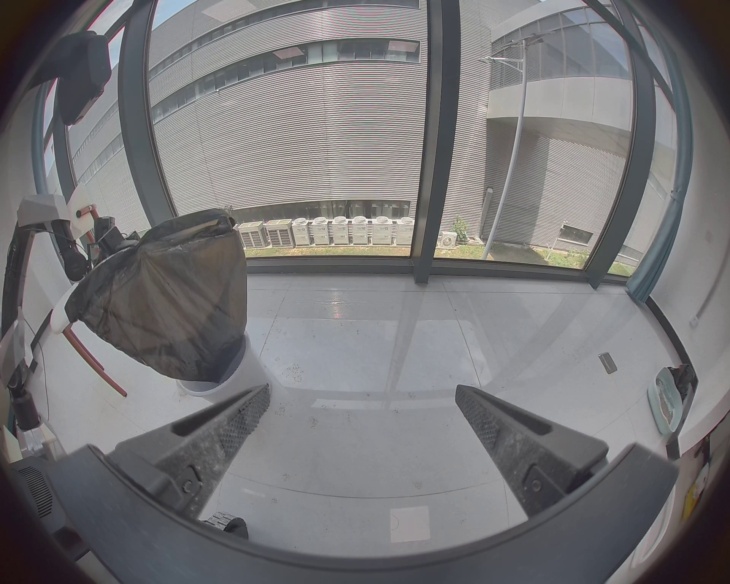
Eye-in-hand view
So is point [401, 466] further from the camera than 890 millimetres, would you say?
No.
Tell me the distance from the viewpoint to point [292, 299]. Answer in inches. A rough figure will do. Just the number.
35
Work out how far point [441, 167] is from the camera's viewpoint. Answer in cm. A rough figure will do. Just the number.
63
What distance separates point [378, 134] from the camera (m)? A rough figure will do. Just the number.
0.68
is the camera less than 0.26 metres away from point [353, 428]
No.
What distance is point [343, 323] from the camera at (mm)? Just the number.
783
